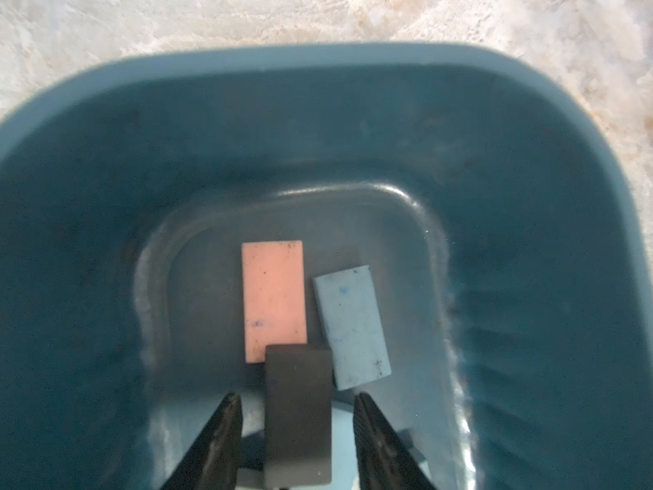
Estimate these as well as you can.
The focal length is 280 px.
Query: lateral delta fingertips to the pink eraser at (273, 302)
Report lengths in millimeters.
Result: Roughly 10mm left for the pink eraser at (273, 302).
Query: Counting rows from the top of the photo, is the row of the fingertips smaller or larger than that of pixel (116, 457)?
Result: The row number is smaller for the fingertips.
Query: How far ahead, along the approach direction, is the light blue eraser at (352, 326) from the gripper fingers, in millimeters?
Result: 26mm from the fingertips.
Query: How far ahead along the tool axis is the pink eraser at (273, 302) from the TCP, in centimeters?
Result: That'd be 2.7cm.
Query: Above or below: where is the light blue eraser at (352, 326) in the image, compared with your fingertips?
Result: In the image, the light blue eraser at (352, 326) is above the fingertips.
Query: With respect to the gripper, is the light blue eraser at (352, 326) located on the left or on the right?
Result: Right!
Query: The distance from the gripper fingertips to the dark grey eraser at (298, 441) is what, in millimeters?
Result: Around 16mm, I'd say.
